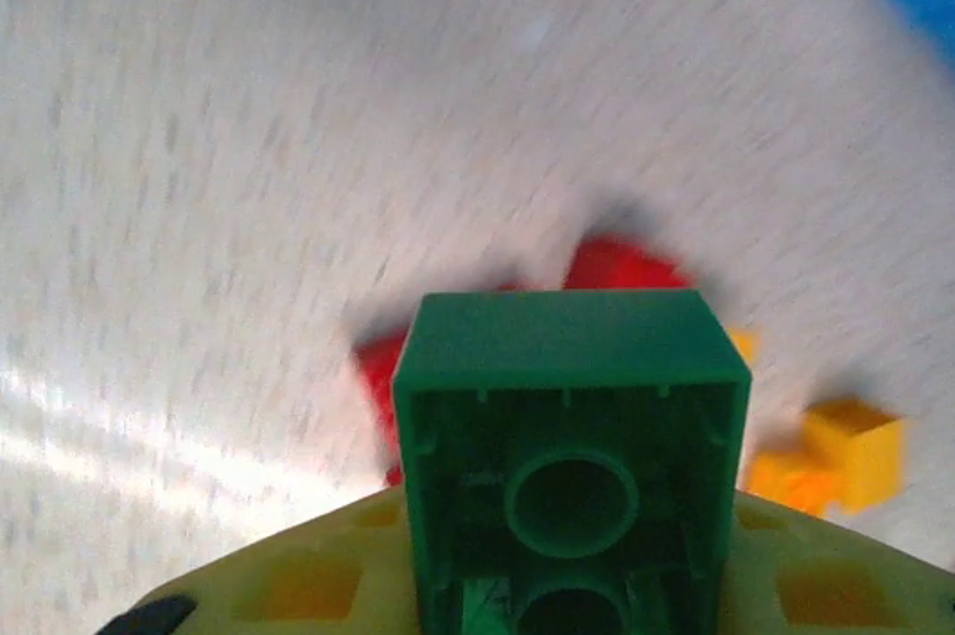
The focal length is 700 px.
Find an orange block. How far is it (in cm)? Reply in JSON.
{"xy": [851, 433], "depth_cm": 30.6}
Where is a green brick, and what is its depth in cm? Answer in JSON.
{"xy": [571, 422], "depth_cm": 6.9}
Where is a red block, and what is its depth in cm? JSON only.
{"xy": [607, 262], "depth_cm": 24.1}
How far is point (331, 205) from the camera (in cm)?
22.1
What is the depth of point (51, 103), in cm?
18.5
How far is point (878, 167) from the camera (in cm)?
31.8
